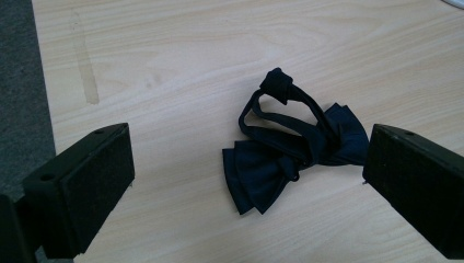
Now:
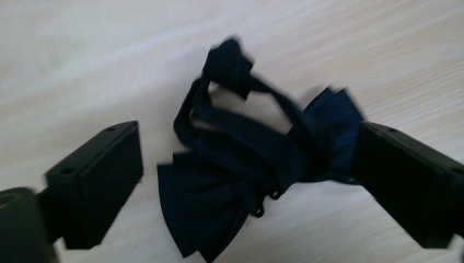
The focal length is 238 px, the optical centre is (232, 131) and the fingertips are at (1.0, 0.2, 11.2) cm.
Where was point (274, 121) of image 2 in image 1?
[304, 119]
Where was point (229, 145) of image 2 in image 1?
[274, 134]
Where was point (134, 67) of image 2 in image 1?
[208, 86]
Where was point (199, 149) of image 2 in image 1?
[255, 136]
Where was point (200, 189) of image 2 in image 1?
[254, 165]
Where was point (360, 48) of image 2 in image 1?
[354, 81]
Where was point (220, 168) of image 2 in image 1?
[268, 151]
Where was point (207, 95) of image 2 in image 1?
[259, 105]
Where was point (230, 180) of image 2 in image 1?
[274, 159]
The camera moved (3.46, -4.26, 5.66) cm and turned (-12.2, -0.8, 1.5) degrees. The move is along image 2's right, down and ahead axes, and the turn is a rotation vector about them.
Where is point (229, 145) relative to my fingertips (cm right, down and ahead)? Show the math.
Same point in image 1: (274, 134)
Lens distortion: small
Without the rotation = (274, 134) rotated by (12.2, 0.8, -1.5) degrees = (278, 81)
Disparity in y = 81 − 145 = -64 px
Pixels from centre = 81 − 131 = -50 px
Depth = (focal length × move down − pixels from centre × move ahead) ÷ disparity = (238 × (-4.26) − (-50) × 5.66) ÷ (-64) = (-1013.88 − (-283)) ÷ (-64) = -730.88 ÷ (-64) = 11.4 cm
Right of the camera = (x − centre x) × depth ÷ focal length = (229 − 232) × 11.4 ÷ 238 = -0.1 cm
Down from the camera = (y − centre y) × depth ÷ focal length = (145 − 131) × 11.4 ÷ 238 = 0.7 cm
From the fingertips = (right, down, depth) − fingertips = (-0.1, 0.7, 11.4) − (1.0, 0.2, 11.2) = (-1.1, 0.5, 0.2) cm
Would closing now pinch that exact spot? yes
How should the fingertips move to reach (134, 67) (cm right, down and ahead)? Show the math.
Same point in image 1: (208, 86)
Lens distortion: small
Without the rotation = (208, 86) rotated by (12.2, 0.8, -1.5) degrees = (208, 31)
Disparity in x = 208 − 134 = 74 px
Pixels from centre = 208 − 232 = -24 px
Depth = (focal length × move right − pixels from centre × move ahead) ÷ disparity = (238 × 3.46 − (-24) × 5.66) ÷ 74 = (823.48 − (-135.84)) ÷ 74 = 959.32 ÷ 74 = 13.0 cm
Right of the camera = (x − centre x) × depth ÷ focal length = (134 − 232) × 13.0 ÷ 238 = -5.4 cm
Down from the camera = (y − centre y) × depth ÷ focal length = (67 − 131) × 13.0 ÷ 238 = -3.5 cm
From the fingertips = (right, down, depth) − fingertips = (-5.4, -3.5, 13.0) − (1.0, 0.2, 11.2) = (-6.4, -3.7, 1.8) cm
Would closing now pinch that exact spot? no
